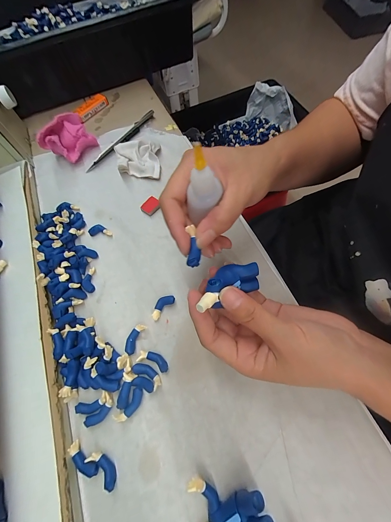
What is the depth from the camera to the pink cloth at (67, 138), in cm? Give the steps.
Edges: (40, 147), (80, 117)
Physical size across the line of sight ≈ 7.1 cm
Apparent size = √((80 − 40)² + (147 − 117)²) = 50 px
Focal length ≈ 240 px
Depth = focal length × physical size / apparent size = 240 × 7.1 / 50 = 34.1 cm
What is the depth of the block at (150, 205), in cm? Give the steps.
Edges: (157, 199), (143, 213)
Physical size across the line of sight ≈ 2.5 cm
Apparent size = √((157 − 143)² + (213 − 199)²) = 20 px
Depth = focal length × physical size / apparent size = 240 × 2.5 / 20 = 30.0 cm
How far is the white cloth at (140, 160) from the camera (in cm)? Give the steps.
Edges: (114, 149), (160, 149)
Physical size across the line of sight ≈ 6.2 cm
Apparent size = 160 − 114 = 46 px
Depth = focal length × physical size / apparent size = 240 × 6.2 / 46 = 32.3 cm
